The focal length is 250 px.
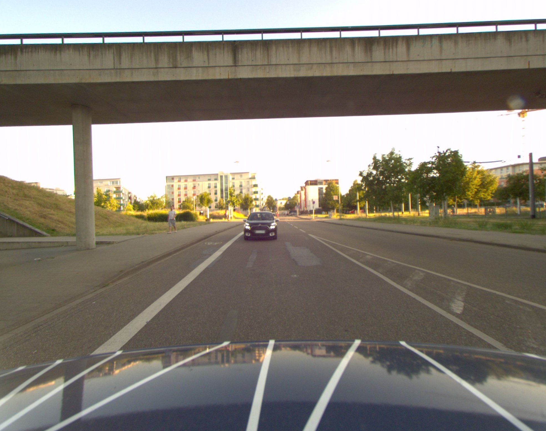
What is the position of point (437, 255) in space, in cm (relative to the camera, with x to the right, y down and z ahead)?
(569, 139, 883)

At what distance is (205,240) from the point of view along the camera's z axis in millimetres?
13713

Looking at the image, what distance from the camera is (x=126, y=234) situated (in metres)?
16.2

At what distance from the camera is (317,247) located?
35.8ft

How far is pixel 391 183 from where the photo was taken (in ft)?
88.7

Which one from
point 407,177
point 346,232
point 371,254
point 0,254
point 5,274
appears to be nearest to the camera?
point 5,274

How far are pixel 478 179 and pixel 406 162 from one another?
87.3ft

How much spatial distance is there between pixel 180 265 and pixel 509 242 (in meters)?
13.3

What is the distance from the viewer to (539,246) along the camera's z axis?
381 inches

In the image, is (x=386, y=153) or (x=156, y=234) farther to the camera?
(x=386, y=153)

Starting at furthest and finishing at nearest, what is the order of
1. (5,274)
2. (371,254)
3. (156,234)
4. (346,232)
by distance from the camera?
1. (346,232)
2. (156,234)
3. (371,254)
4. (5,274)

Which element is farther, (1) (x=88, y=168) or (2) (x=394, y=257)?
(1) (x=88, y=168)

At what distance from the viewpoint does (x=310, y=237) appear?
577 inches

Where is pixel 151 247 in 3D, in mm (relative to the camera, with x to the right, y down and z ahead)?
(-5224, 1357, 10895)

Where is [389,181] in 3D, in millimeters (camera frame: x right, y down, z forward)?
(12690, -3699, 27659)

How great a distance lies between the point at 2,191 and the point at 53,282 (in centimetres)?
1959

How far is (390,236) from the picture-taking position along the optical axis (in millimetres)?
14714

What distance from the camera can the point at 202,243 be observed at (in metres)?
12.6

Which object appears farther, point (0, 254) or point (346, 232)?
point (346, 232)

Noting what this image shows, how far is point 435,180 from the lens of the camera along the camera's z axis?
1969 cm

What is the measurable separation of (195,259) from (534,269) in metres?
9.80

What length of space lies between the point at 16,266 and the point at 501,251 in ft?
53.7

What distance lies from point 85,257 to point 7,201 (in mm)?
14269
